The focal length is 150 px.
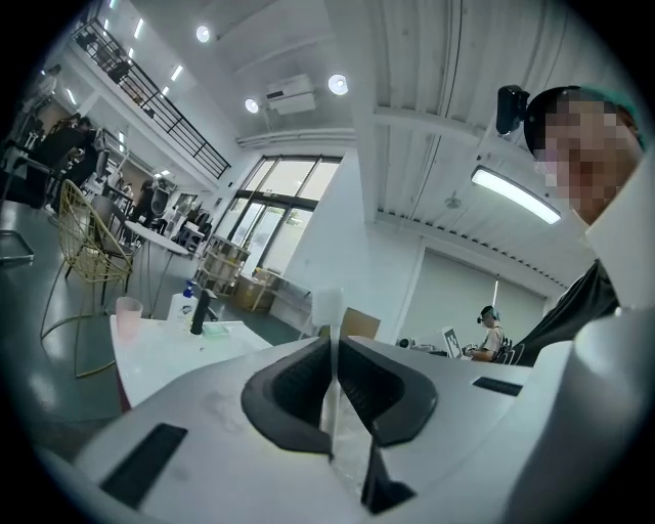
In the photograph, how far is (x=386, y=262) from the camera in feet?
8.38

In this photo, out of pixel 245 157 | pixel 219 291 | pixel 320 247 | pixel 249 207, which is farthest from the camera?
pixel 245 157

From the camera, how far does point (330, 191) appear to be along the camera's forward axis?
3.27m

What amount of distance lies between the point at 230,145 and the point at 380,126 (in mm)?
6071

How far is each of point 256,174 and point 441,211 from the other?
17.638 feet

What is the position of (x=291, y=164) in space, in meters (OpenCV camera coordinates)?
(-1.214, -3.016, 4.284)

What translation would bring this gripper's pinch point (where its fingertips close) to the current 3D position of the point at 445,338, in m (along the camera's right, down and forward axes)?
(0.165, 0.063, 0.076)

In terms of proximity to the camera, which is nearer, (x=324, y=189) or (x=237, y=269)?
(x=237, y=269)

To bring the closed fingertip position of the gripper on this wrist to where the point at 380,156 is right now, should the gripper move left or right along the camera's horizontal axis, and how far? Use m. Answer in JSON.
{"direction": "right", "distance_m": 0.585}

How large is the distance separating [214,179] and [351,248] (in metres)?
5.31

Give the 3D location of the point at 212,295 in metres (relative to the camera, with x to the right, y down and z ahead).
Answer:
(-0.401, 0.118, 0.446)

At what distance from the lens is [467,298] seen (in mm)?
2136

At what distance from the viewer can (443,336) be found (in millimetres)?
187

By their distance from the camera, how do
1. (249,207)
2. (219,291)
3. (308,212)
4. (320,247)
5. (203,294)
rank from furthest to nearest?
1. (249,207)
2. (308,212)
3. (320,247)
4. (219,291)
5. (203,294)

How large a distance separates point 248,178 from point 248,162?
66.5 centimetres

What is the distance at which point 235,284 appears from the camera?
2.33m

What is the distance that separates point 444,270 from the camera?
236.0 cm

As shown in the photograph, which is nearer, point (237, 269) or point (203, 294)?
point (203, 294)

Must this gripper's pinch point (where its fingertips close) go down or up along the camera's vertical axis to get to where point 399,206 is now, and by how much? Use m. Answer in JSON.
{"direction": "up", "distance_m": 0.960}

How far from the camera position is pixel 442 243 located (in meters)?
2.39

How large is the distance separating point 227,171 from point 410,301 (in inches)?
271.16

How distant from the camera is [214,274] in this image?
2010mm

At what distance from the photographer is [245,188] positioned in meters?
4.44

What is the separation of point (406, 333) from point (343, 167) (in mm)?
3756

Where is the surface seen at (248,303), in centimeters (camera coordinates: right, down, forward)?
(-127.8, 66.8, 220.1)

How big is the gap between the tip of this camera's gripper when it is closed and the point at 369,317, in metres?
2.46

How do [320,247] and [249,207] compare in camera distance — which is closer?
[320,247]
